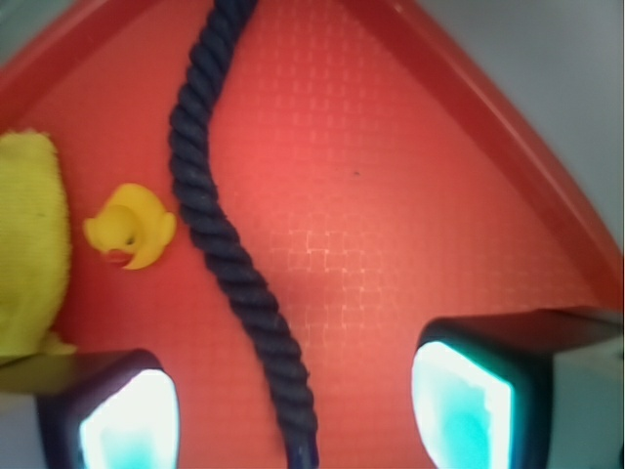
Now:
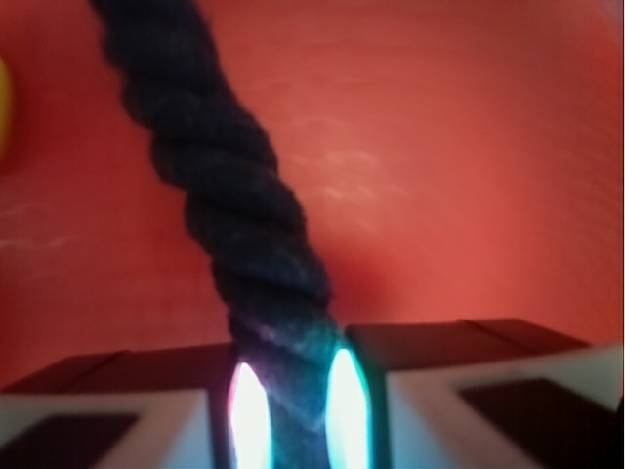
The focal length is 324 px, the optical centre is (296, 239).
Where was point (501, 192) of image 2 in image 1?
[426, 283]
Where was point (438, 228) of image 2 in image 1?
[388, 303]
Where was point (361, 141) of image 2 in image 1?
[343, 254]
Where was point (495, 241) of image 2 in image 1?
[425, 312]
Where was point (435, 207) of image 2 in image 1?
[385, 291]
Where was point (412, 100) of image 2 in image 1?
[370, 233]
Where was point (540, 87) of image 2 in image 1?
[446, 224]
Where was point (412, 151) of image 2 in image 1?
[371, 260]
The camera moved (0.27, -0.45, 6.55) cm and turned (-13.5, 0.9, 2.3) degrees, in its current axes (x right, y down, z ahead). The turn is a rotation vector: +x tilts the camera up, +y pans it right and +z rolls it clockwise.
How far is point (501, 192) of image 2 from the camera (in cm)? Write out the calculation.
Same point in image 1: (426, 283)
Lens distortion: too large to triangulate
Depth: about 8.4 cm
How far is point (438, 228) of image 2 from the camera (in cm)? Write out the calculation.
Same point in image 1: (388, 303)
Lens distortion: small
Corrected for the turn = (388, 303) rotated by (13.5, -0.9, -2.3) degrees = (382, 222)
Parallax in x = 382 - 438 = -56 px
Pixels from centre = 382 - 296 = 86 px
Depth = (focal length * move right - pixels from centre * move ahead) / parallax = (324 * 0.27 - 86 * 6.55) / (-56) = (87.48 - 563.3) / (-56) = -475.82 / (-56) = 8.5 cm
